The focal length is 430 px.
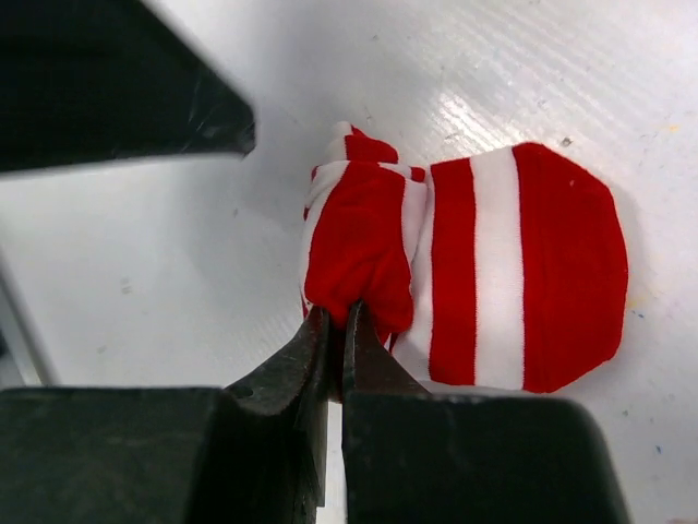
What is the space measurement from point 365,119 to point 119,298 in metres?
0.168

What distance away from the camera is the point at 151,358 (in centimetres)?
22.3

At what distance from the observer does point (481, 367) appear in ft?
0.451

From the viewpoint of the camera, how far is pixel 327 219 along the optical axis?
13.6cm

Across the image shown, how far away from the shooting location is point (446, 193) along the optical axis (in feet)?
0.479

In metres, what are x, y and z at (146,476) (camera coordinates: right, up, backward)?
(-0.015, -0.015, -0.030)

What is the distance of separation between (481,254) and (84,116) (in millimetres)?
113

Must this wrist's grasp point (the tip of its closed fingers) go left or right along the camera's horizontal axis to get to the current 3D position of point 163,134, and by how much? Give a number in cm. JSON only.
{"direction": "left", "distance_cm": 4.0}

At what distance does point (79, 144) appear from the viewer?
0.296ft

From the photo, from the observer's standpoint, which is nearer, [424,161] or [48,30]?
[48,30]

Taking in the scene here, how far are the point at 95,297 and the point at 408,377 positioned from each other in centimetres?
22.8

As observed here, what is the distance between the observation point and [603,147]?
135 mm

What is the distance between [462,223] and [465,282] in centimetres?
2.0

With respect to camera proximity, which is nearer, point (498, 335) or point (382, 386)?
point (382, 386)

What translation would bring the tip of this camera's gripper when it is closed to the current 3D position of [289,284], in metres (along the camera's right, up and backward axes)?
(-0.024, 0.008, -0.036)

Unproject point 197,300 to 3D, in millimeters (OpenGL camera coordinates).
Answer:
(-78, -20, -209)

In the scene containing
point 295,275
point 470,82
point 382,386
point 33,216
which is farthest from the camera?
point 33,216

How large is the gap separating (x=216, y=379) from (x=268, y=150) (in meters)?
0.109

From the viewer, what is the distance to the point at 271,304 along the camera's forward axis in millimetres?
189

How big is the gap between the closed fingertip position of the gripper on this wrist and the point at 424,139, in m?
0.071

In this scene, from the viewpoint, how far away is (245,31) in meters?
0.198

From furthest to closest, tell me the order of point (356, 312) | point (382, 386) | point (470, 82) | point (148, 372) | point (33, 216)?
point (33, 216) → point (148, 372) → point (470, 82) → point (356, 312) → point (382, 386)

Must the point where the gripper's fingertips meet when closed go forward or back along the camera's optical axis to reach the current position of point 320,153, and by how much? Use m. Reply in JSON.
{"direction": "forward", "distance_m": 0.030}

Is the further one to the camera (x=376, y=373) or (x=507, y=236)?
(x=507, y=236)

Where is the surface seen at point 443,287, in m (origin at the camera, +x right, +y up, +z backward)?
(0.028, -0.009, -0.141)

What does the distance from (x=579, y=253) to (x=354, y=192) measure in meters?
0.071

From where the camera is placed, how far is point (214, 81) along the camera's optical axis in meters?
0.102
